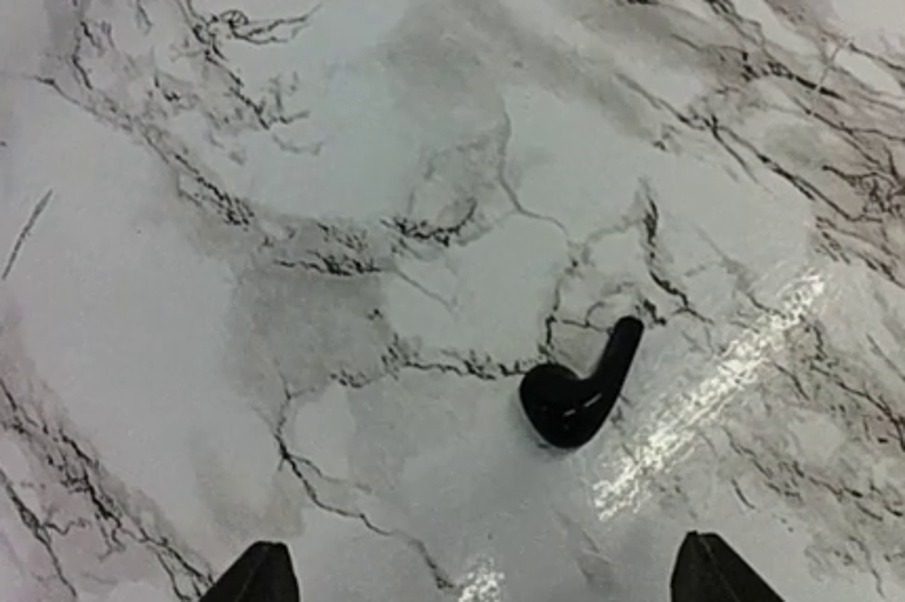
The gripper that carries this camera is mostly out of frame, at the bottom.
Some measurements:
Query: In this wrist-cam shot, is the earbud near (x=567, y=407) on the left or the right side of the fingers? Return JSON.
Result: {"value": "right"}
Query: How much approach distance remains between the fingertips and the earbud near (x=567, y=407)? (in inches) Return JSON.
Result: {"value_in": 1.8}
